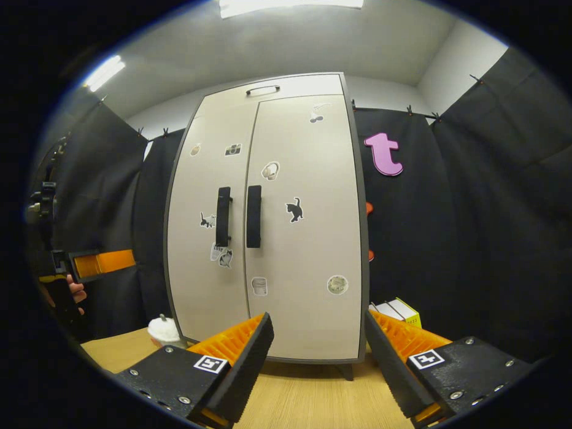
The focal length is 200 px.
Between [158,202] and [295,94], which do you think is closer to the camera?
[295,94]

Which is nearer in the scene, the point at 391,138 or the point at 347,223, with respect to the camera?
the point at 347,223

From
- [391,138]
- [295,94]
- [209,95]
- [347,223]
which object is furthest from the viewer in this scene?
[391,138]

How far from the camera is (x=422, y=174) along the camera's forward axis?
0.768 m

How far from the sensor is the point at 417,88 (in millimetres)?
1293

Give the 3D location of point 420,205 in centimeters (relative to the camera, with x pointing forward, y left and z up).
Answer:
(75.0, -61.4, 5.1)

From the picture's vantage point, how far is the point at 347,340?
35.6 cm

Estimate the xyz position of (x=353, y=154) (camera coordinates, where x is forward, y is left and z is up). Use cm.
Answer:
(42.8, -15.7, 16.5)

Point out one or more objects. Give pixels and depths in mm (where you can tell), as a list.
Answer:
- wooden table (313, 401)
- pale shoe cabinet (301, 302): 400 mm
- small white lidded pot (164, 331)

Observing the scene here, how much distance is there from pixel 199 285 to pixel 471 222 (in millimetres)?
1065

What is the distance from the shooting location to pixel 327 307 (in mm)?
383

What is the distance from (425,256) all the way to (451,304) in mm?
336

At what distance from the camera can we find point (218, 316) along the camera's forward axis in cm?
44.3

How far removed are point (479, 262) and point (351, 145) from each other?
2.539 ft

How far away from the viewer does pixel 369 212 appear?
0.824 metres

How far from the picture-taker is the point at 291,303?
0.405 metres

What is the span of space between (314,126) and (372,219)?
55.0cm

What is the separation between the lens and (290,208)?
1.447 feet
